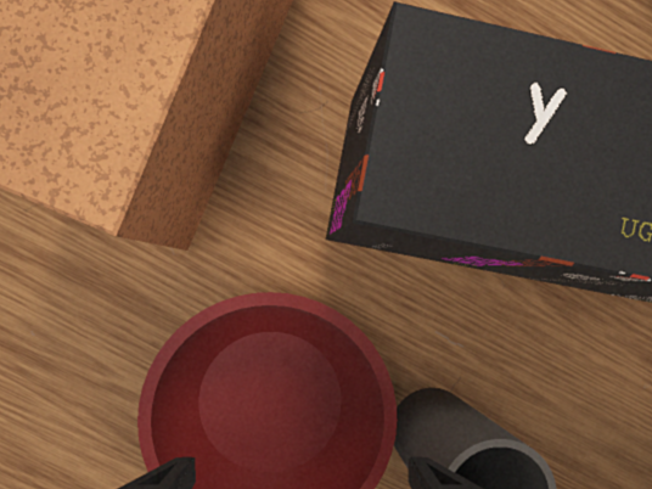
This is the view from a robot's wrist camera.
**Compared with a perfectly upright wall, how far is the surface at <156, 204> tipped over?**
0 deg

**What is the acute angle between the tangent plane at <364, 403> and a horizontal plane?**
59 deg

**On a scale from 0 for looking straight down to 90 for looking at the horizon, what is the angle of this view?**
7 deg

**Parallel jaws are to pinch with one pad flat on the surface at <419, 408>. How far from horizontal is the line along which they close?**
1 deg

